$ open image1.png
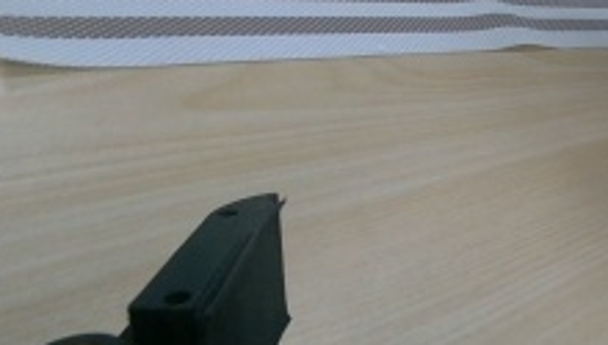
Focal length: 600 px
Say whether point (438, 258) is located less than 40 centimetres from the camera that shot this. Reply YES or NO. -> YES
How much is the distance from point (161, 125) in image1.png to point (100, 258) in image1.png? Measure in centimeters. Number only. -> 5.0
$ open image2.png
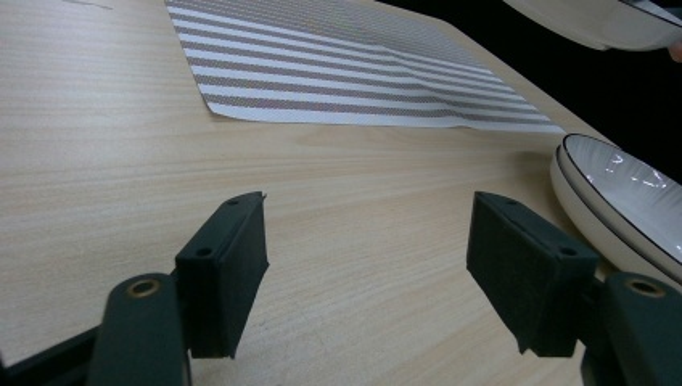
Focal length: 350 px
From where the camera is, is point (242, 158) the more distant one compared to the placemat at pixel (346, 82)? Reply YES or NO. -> NO
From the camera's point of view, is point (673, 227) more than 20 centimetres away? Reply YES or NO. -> YES
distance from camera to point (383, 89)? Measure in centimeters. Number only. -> 31.8
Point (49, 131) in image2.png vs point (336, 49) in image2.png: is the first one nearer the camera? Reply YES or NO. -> YES
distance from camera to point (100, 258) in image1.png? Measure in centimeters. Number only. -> 15.7
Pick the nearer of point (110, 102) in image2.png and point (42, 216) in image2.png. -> point (42, 216) in image2.png
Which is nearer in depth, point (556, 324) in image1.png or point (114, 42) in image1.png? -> point (556, 324) in image1.png
